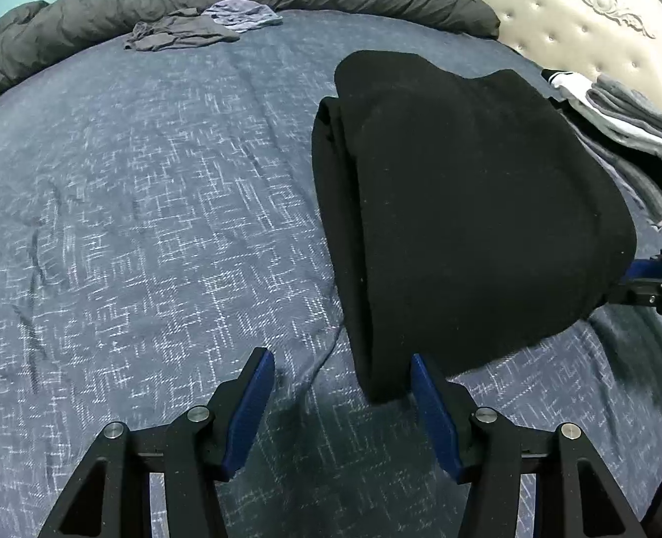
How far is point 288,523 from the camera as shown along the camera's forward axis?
0.10 m

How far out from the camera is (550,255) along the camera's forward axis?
117 millimetres

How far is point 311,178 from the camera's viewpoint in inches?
8.43

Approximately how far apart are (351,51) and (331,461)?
1.796 ft

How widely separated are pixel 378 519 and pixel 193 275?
6.16 inches

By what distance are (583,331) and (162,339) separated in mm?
280

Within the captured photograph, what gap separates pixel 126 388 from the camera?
0.398ft

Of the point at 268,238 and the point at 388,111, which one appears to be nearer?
the point at 388,111

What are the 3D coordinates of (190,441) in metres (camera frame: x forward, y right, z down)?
(0.062, -0.036, 0.043)

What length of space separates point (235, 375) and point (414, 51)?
2.169ft

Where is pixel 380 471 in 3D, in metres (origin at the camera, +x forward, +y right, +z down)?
(0.115, 0.021, 0.091)

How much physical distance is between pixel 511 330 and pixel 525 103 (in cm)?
16.4

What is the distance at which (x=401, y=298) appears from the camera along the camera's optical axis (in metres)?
0.11

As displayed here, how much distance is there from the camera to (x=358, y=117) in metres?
0.14

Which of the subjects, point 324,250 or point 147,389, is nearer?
point 147,389

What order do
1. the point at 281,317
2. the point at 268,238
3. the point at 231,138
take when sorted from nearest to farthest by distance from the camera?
1. the point at 281,317
2. the point at 268,238
3. the point at 231,138

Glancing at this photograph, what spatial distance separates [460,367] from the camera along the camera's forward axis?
13.6 cm

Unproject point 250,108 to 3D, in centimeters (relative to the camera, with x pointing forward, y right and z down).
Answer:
(25.5, -7.7, -15.2)

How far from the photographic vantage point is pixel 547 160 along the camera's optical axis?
0.469 ft

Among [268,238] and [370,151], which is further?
[268,238]

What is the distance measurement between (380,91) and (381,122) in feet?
0.08

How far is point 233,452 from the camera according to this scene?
0.216 feet

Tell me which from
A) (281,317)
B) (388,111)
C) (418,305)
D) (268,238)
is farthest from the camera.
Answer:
(268,238)
